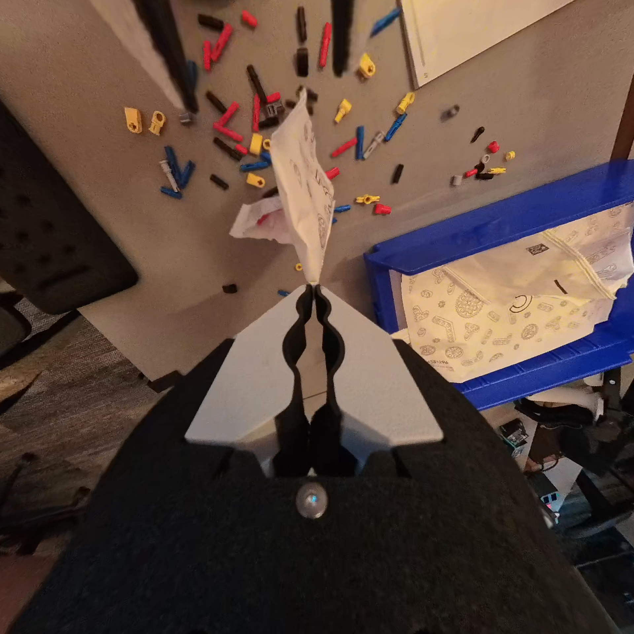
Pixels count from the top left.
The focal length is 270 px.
Which is more close to camera, the torn bag scrap at (257, 223) or the white paper parts bag at (305, 185)? -> white paper parts bag
how much further is point (454, 180) than the white instruction sheet at (463, 31) from the cam
[millimeters] Number only. -> 58
How much distance separates the camera from point (227, 163)? [millimeters] Number only. -> 232
Find the depth of the blue bin at (514, 219). [millimeters] Number only. -> 222
Looking at this photo, what's the depth of point (558, 389)? [millimeters] Number only. -> 441
Guess how far point (623, 230) is from the lens. [millimeters] Number only. -> 241
Given point (622, 251) and point (253, 631), return the one farther from the camera. -> point (622, 251)
